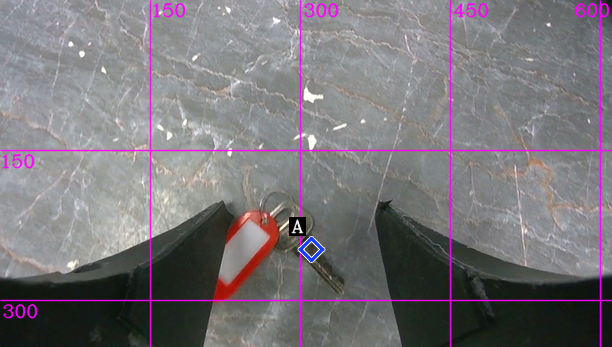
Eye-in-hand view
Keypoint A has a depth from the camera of 0.16 m.
